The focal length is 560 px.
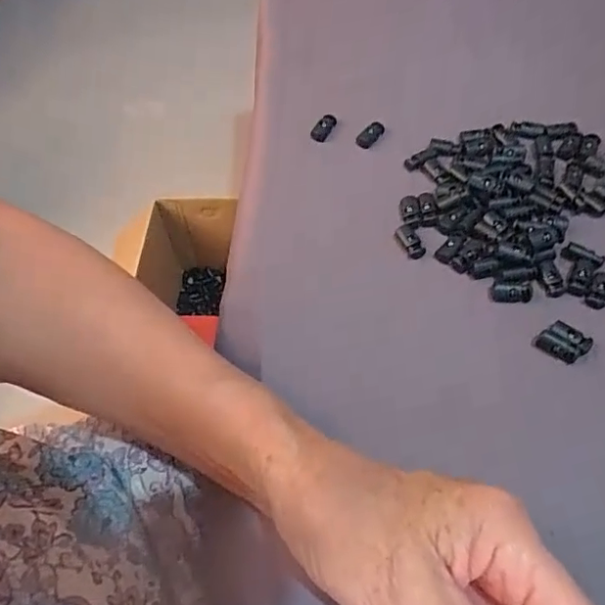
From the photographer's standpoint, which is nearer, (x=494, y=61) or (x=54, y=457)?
(x=54, y=457)

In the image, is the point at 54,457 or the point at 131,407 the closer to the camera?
the point at 131,407

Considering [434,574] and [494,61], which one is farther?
[494,61]

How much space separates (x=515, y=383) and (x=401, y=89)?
334mm

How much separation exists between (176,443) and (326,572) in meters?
0.094

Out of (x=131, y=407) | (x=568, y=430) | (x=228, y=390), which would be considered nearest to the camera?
(x=228, y=390)

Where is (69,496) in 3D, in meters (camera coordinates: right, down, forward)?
(-0.120, 0.100, 0.289)

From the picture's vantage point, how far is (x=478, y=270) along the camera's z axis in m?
0.317

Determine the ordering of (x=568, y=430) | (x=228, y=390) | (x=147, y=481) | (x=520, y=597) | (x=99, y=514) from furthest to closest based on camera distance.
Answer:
(x=568, y=430) → (x=147, y=481) → (x=99, y=514) → (x=228, y=390) → (x=520, y=597)

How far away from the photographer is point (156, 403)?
0.249m

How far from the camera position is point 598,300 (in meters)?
0.305

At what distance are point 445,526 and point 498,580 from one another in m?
0.024

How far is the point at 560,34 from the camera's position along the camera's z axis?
61.1cm

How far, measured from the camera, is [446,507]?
0.631ft

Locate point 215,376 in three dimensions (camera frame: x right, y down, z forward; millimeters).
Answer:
(-37, 31, 237)

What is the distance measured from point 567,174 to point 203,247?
2.185 feet

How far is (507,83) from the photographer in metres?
0.652

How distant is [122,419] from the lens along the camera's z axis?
266 mm

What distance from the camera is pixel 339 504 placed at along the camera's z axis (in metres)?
0.199

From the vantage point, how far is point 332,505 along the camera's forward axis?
7.86 inches

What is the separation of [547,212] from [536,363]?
157 mm

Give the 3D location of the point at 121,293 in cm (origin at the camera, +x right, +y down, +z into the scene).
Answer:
(-8.8, -0.5, 27.2)

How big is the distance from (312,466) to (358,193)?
23.7 cm
